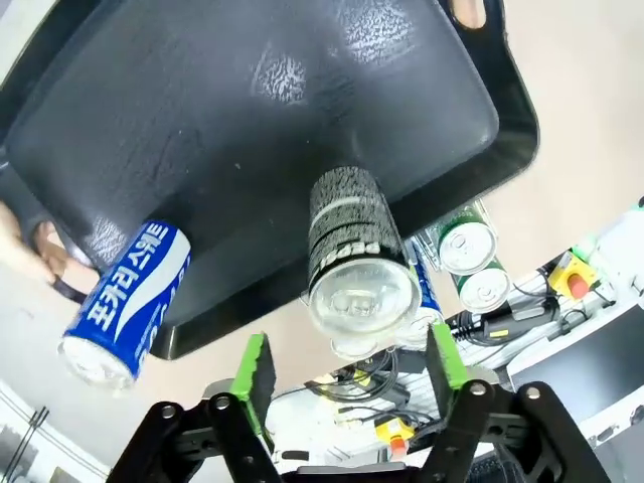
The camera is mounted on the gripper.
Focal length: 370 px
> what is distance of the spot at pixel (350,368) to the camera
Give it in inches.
30 inches
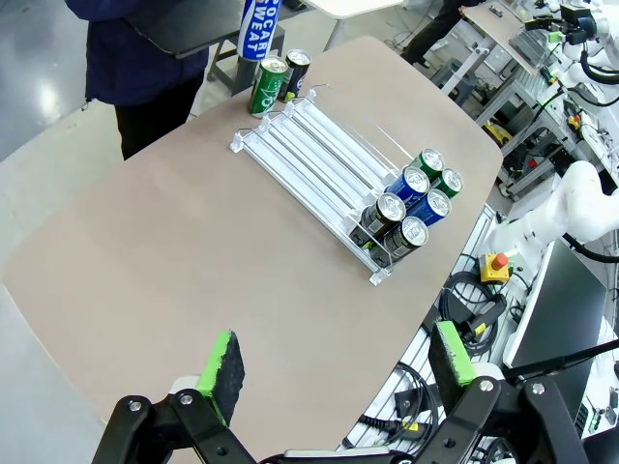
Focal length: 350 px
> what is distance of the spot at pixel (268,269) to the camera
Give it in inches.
23 inches
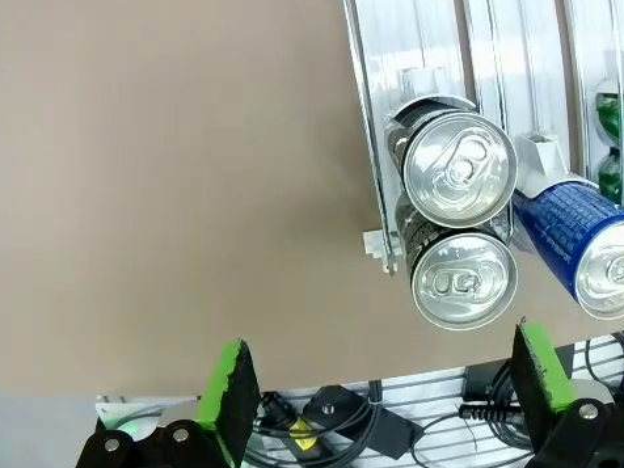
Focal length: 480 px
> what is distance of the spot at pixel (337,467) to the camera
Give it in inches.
22 inches
